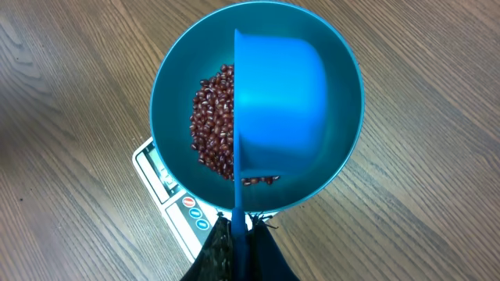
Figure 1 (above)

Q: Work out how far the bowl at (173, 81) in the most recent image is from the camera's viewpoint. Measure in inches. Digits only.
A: 9.0
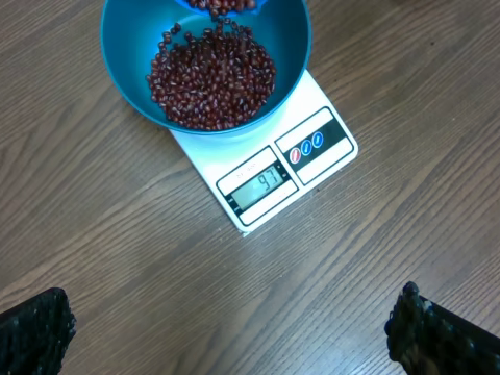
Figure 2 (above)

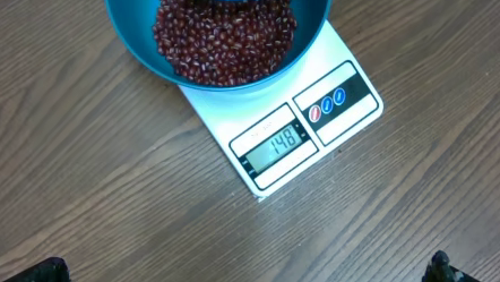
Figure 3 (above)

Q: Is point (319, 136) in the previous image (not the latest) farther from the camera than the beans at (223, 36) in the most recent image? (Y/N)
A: Y.
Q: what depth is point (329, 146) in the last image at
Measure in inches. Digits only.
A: 13.8
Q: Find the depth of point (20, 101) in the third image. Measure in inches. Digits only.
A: 14.2
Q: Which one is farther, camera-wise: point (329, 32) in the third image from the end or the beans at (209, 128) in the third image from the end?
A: beans at (209, 128) in the third image from the end
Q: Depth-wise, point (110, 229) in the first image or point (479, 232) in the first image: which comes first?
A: point (479, 232) in the first image
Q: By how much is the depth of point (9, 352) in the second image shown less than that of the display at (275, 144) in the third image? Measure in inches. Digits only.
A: 10.9
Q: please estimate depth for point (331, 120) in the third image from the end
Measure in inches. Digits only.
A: 8.4
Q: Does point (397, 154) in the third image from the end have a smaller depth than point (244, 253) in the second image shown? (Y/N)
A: Y.
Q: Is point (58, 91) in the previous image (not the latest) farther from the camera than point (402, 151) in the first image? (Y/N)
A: Y.
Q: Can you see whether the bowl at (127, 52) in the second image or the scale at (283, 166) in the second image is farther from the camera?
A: scale
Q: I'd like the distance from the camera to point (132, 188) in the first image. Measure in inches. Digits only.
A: 12.5
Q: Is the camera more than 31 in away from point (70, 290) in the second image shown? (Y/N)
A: N.
